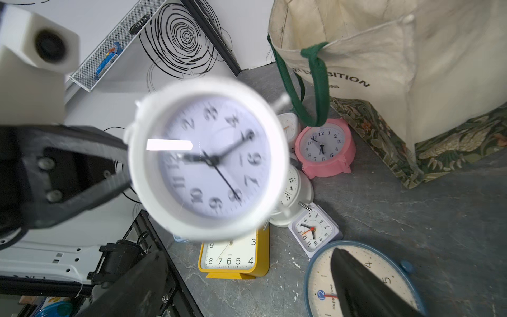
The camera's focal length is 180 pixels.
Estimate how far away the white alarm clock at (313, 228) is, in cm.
28.4
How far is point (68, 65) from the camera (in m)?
0.15
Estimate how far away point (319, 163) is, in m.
0.32
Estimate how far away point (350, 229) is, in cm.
27.5
